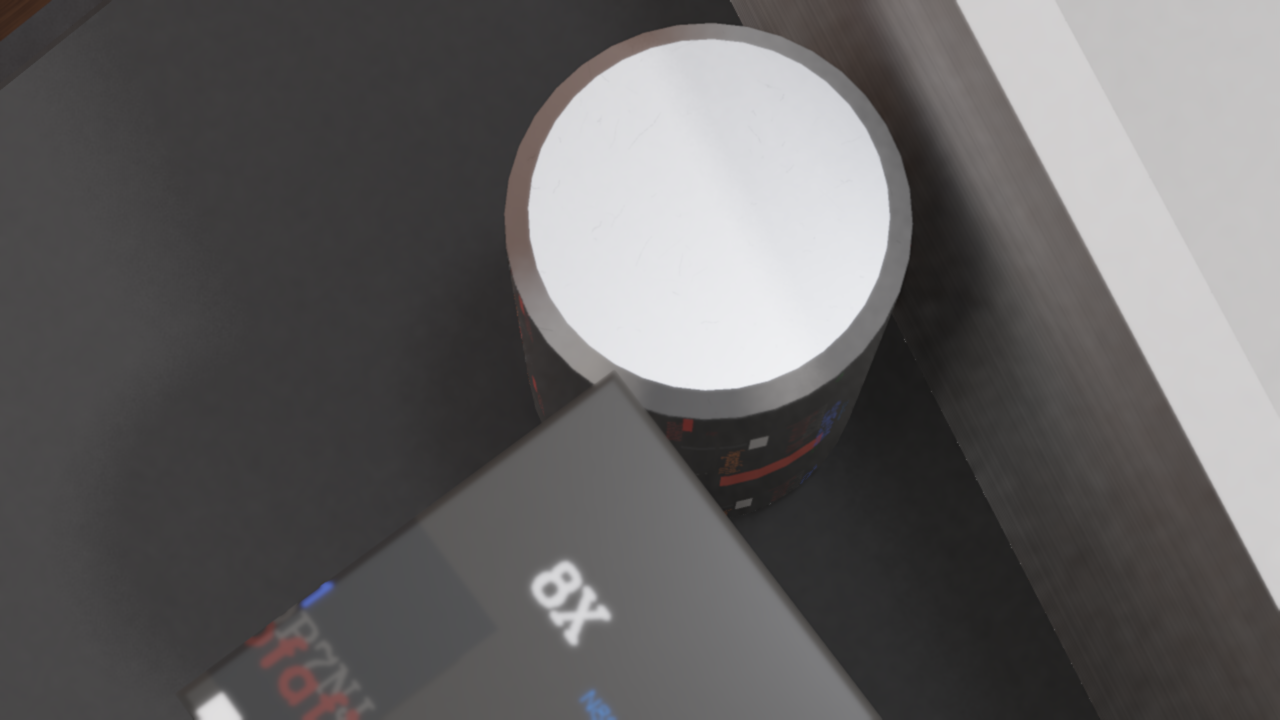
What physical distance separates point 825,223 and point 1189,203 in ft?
0.49

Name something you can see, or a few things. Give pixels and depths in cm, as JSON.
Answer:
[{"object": "can", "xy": [710, 248], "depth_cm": 48.1}]

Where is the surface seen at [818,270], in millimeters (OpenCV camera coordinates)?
(29, -14, 480)

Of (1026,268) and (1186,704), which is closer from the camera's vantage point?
(1026,268)

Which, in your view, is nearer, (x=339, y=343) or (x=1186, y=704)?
(x=1186, y=704)

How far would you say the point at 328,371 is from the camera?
1.973 feet

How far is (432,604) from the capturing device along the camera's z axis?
0.29m

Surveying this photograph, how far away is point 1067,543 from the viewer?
1.775 ft

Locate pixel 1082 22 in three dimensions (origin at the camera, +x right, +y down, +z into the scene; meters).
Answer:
(0.090, -0.069, 0.613)

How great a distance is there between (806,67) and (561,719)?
219 mm

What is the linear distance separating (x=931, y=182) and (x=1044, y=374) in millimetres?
40

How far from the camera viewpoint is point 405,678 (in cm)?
28.7

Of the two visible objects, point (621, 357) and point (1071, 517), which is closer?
point (621, 357)

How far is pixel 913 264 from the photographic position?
1.836 feet

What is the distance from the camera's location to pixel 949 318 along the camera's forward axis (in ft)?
1.81

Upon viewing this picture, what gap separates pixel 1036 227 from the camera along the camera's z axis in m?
0.46

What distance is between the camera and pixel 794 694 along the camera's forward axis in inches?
11.30

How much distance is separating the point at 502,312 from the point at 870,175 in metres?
0.14
